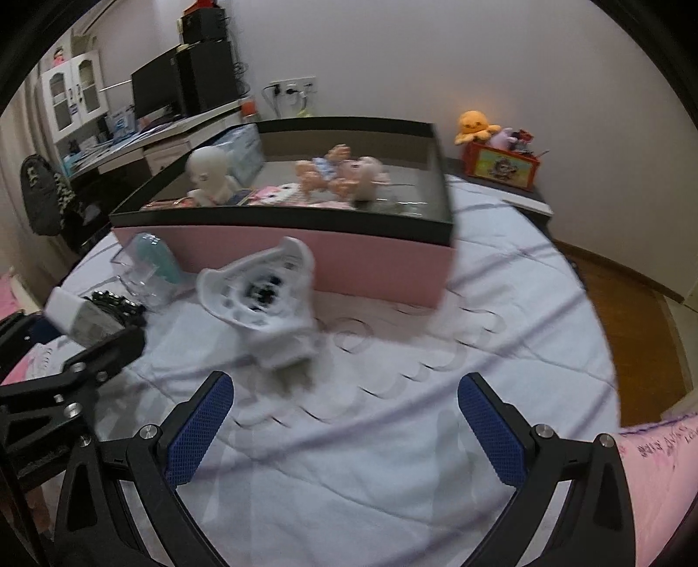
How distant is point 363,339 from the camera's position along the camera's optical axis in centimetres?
13.9

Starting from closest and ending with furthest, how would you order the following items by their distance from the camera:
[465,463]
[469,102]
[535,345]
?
[465,463] < [535,345] < [469,102]

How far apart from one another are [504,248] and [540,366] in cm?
10.2

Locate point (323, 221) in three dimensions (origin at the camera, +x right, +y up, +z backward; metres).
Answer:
(-0.010, 0.038, -0.126)

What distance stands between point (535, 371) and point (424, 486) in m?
0.086

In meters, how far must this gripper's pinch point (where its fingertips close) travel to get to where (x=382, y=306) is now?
0.045

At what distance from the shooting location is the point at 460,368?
123mm

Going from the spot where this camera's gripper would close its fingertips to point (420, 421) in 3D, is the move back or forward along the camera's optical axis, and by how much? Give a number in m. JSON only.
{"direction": "back", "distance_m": 0.021}

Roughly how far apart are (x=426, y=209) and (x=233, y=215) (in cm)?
15.1

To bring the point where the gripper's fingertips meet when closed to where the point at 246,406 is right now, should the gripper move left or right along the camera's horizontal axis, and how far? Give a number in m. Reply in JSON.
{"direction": "left", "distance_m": 0.048}

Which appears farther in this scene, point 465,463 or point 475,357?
point 475,357

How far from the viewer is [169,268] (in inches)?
6.01

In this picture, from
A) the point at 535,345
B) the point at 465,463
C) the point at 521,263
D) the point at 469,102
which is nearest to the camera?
the point at 465,463

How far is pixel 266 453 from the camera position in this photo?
0.332ft

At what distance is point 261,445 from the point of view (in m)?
0.104

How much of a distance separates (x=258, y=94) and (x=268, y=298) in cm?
143.1

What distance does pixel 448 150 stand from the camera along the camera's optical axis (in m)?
1.063

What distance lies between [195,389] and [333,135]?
0.303 m

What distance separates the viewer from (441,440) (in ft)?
0.331

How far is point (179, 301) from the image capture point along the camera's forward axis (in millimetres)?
163

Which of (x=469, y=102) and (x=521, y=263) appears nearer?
(x=521, y=263)

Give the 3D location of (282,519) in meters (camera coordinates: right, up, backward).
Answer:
(-0.025, -0.091, -0.081)

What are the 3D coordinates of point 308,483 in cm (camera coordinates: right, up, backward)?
(-1.5, -7.7, -9.3)

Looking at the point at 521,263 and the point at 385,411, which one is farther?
the point at 521,263

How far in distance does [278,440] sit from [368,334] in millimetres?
70

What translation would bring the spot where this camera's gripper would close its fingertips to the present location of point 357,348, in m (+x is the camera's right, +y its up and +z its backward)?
(0.006, 0.011, -0.007)

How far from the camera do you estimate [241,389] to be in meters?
0.123
